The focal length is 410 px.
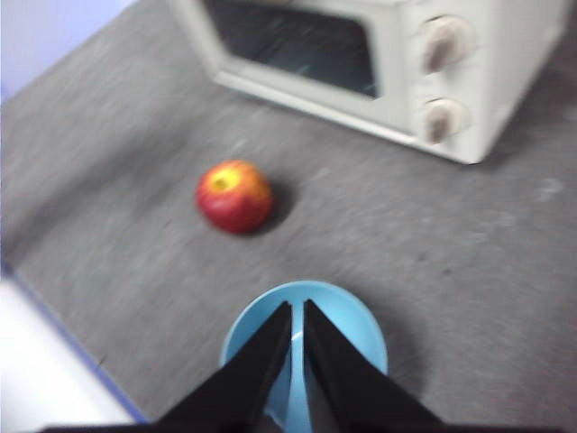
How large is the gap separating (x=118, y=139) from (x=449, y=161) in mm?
437

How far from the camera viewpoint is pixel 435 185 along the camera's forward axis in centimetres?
40.8

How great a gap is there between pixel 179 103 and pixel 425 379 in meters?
0.477

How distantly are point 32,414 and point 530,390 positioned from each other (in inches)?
16.84

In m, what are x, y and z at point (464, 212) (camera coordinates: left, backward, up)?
(-0.159, -0.384, 0.003)

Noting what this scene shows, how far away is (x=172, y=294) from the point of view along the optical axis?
1.351ft

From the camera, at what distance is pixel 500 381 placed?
11.90 inches

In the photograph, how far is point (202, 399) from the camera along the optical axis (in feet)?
0.239

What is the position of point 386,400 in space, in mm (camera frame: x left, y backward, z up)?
(-16, -71, -32)

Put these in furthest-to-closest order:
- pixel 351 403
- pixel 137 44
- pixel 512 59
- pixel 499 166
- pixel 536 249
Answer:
pixel 137 44
pixel 499 166
pixel 536 249
pixel 512 59
pixel 351 403

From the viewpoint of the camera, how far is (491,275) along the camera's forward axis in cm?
34.6

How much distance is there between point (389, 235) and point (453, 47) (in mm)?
172

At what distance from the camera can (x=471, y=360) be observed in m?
0.314

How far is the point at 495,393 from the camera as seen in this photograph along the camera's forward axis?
298 millimetres

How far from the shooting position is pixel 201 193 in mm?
401

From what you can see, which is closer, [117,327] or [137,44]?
[117,327]

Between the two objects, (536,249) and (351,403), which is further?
(536,249)

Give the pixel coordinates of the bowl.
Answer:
(361, 343)

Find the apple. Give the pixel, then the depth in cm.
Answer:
[235, 195], 39.0 cm
